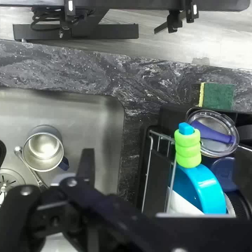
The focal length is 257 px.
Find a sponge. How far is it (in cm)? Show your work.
Position in the image: (219, 95)
Edges: (199, 94), (234, 97)
Span in the image = sqrt((234 - 199)^2 + (97 - 94)^2) = 35 px
Physical span: about 8.2 cm
Distance = focal length * physical span / span in the image = 257 * 8.2 / 35 = 60.2 cm
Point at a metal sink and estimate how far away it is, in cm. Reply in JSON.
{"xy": [90, 115], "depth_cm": 67.4}
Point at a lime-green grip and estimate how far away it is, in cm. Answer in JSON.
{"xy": [187, 147], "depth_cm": 37.1}
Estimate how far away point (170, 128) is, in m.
0.472
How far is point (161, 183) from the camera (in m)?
0.459
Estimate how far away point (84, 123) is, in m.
0.673
